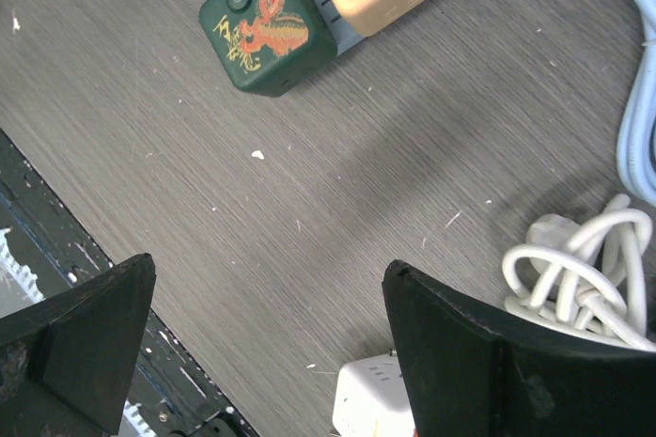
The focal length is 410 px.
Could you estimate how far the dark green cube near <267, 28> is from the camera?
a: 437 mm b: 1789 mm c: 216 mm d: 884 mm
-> c
